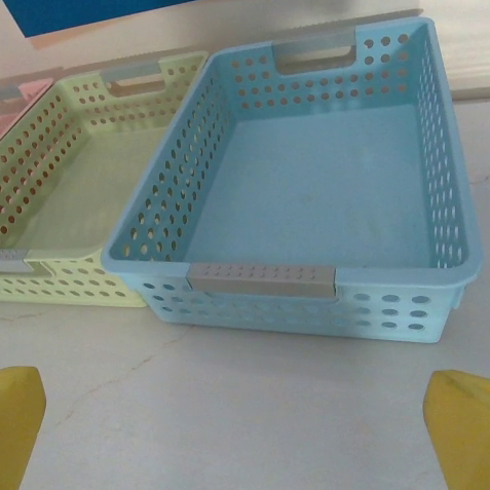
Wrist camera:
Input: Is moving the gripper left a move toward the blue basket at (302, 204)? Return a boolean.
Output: False
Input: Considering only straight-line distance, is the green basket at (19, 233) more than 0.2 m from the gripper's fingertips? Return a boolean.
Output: True
